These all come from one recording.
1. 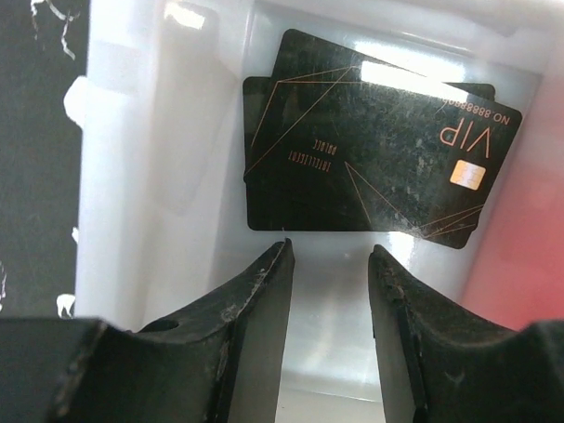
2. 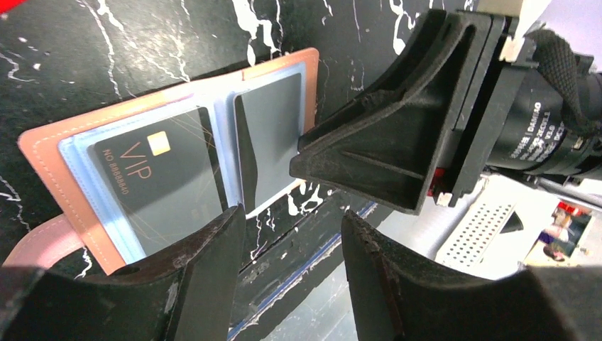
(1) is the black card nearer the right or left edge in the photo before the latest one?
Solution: right
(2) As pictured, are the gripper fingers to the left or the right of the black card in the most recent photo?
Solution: right
